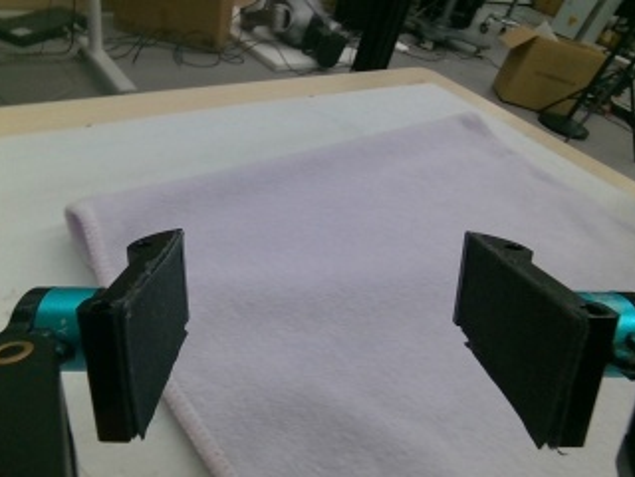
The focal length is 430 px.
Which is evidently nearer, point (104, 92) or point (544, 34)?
point (104, 92)

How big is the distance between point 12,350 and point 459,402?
181 mm

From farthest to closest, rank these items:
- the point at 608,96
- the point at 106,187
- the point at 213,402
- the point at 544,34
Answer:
1. the point at 608,96
2. the point at 544,34
3. the point at 106,187
4. the point at 213,402

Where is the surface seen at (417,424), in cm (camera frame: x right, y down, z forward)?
(4.1, 7.6, 18.1)

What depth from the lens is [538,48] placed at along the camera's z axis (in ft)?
7.946

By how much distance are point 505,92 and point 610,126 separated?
706mm

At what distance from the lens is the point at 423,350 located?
21.1 cm

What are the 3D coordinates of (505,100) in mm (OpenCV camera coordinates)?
(1089, -807, 2613)

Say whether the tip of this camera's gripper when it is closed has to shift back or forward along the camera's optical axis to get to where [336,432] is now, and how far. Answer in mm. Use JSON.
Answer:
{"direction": "forward", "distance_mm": 54}

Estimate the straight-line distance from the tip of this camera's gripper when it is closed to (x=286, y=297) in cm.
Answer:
10.2

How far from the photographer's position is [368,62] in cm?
135.2

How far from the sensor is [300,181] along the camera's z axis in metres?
0.290

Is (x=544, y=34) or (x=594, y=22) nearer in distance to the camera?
(x=544, y=34)

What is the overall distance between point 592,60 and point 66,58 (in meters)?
2.580

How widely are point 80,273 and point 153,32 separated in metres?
2.185

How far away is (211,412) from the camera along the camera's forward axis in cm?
15.9

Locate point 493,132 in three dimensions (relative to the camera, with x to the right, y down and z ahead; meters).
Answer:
(0.173, -0.106, 0.443)

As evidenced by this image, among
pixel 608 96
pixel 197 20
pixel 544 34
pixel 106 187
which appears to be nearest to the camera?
pixel 106 187

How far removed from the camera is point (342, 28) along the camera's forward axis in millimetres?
2378

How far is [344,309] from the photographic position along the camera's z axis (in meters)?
0.217

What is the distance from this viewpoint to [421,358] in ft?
0.680

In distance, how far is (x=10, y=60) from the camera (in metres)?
1.535

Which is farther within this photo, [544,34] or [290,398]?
[544,34]

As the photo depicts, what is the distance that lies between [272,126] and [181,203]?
0.126 meters

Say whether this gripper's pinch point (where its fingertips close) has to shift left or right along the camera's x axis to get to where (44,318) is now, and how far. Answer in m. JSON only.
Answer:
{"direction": "left", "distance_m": 0.047}

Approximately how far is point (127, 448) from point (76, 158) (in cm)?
17.9

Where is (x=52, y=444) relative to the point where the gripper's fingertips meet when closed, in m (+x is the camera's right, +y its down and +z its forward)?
(-0.029, 0.016, -0.068)
